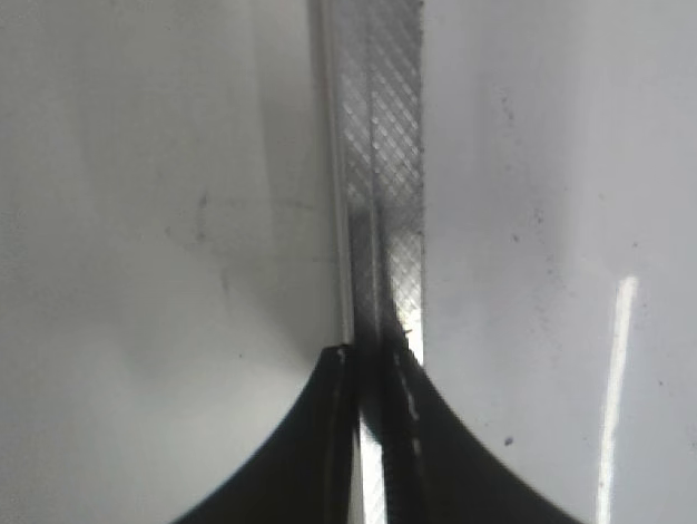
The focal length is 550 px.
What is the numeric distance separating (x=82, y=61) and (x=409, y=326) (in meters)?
0.080

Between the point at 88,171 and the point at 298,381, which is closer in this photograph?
the point at 88,171

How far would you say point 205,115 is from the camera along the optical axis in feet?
0.345

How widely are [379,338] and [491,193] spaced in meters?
0.038

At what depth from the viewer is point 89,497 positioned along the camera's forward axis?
0.127 metres

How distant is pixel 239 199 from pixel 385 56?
39 millimetres

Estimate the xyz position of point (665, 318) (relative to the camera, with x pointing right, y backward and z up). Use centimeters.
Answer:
(7.8, -13.7, -1.4)

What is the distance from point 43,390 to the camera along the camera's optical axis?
117 millimetres

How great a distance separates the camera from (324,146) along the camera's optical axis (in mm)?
105

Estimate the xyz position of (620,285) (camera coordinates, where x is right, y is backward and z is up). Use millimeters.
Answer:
(65, -132, -6)

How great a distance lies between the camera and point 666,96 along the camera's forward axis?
0.390 ft

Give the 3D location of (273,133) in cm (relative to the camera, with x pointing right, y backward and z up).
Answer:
(-1.4, -10.3, 2.4)

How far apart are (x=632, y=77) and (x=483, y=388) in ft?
0.253

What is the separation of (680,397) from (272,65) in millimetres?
132

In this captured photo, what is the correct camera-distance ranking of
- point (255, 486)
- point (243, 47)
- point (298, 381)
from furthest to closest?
point (298, 381) > point (243, 47) > point (255, 486)

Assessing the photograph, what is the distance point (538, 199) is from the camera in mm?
117

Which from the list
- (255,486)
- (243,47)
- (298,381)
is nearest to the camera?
(255,486)

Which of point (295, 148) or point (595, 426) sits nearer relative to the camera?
point (295, 148)

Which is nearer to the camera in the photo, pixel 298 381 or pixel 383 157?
pixel 383 157

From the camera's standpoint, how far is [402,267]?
0.110 metres

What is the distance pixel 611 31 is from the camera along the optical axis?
0.368 ft

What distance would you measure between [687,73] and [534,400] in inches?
3.24

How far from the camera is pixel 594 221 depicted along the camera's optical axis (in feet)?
0.410
